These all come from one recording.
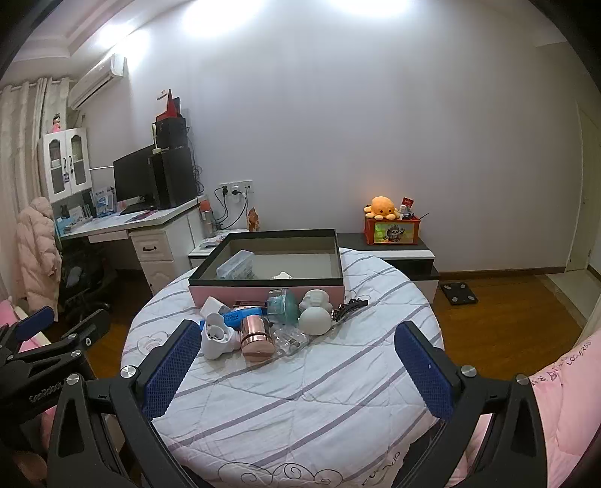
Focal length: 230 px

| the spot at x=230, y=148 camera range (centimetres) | 139.8 |
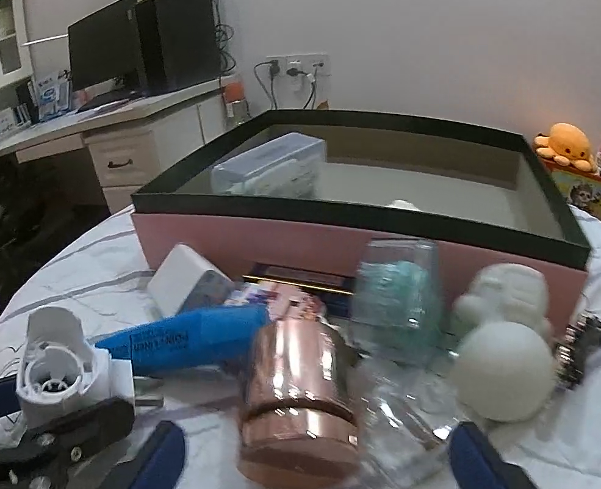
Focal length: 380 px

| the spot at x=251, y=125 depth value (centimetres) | 38.5 |
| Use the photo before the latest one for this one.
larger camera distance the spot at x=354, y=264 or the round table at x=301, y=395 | spot at x=354, y=264 |
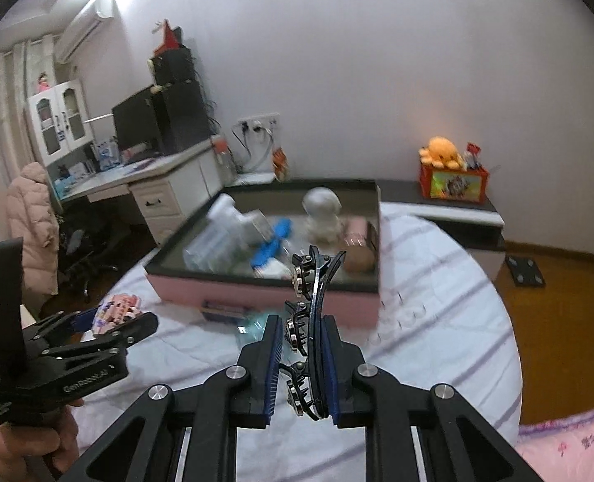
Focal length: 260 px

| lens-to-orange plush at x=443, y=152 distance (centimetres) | 94.8 |
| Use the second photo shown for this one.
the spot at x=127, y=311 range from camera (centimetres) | 22.3 |
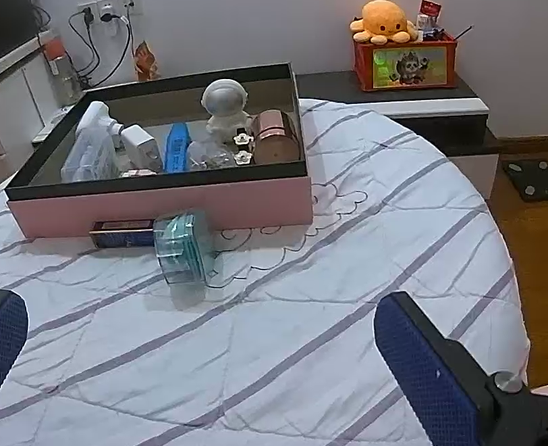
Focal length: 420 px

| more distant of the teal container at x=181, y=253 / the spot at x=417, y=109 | spot at x=417, y=109 |
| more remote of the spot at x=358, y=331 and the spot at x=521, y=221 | spot at x=521, y=221 |
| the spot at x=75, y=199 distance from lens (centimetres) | 33.7 |
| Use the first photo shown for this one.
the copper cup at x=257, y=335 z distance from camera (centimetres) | 29.5 |
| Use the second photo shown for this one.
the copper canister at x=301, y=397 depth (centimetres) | 11.8 |
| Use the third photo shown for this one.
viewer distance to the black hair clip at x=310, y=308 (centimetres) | 11.6 |
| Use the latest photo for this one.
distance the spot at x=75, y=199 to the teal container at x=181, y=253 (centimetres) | 12.6 |
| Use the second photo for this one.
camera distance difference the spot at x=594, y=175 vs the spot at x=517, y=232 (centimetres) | 71.5 |
